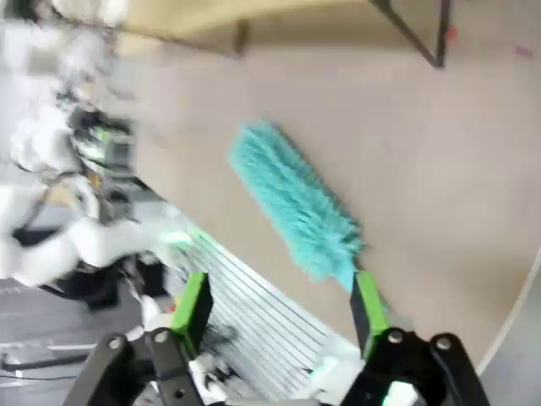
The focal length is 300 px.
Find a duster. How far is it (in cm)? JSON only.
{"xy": [295, 202], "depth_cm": 45.8}
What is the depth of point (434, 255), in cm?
32.8
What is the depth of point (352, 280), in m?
0.403
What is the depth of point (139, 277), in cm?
236.0
